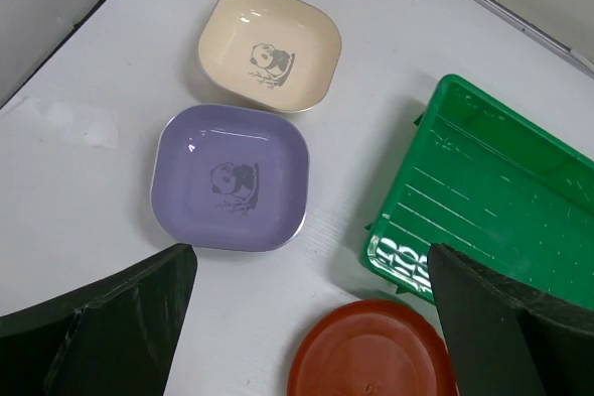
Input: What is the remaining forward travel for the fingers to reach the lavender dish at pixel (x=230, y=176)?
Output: 0.20 meters
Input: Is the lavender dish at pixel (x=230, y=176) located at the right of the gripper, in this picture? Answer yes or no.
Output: no
